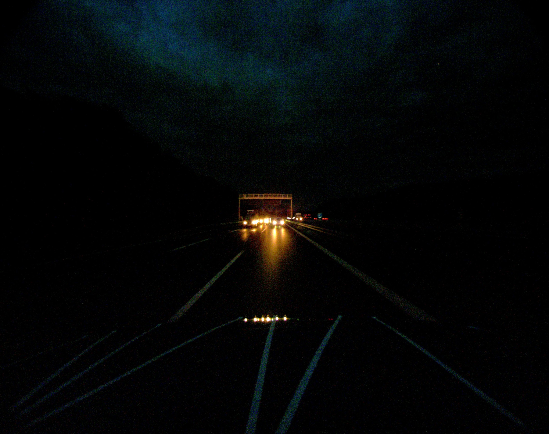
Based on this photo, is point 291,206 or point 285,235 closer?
point 285,235

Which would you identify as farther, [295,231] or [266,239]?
[295,231]

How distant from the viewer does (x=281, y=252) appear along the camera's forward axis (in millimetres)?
9043

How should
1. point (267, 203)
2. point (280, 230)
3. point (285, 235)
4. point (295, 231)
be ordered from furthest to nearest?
point (267, 203)
point (280, 230)
point (295, 231)
point (285, 235)

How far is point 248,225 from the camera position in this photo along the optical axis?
3033 centimetres

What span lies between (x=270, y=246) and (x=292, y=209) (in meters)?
49.7

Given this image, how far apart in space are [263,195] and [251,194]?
159 inches

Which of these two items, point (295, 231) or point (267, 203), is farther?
point (267, 203)

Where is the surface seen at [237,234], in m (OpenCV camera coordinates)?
(-3.70, 1.54, 18.84)

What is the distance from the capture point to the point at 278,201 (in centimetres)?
6155

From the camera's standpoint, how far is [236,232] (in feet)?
72.9

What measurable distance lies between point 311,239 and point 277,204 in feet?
169

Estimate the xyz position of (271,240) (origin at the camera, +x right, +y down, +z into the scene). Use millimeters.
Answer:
(-319, 1531, 13839)

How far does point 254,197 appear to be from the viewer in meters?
60.4

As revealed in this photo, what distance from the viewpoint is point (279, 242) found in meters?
12.7

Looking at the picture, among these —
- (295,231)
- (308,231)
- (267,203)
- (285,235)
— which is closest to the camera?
(285,235)

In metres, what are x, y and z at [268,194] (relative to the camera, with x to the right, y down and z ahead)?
(-2.12, -7.81, 60.24)

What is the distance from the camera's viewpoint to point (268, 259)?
304 inches

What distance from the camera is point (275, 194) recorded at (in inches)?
2408

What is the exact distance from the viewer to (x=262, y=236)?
16.9m

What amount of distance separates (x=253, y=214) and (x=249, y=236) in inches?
589

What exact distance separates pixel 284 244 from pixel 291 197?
50451 mm

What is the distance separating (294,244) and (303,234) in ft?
20.2
